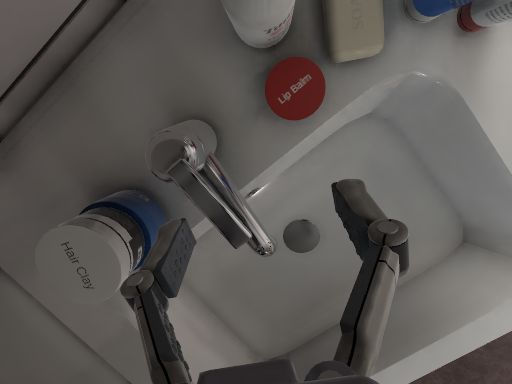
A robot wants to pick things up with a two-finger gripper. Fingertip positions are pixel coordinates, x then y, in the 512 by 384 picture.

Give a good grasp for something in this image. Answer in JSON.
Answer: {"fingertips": [[264, 119], [322, 61]]}

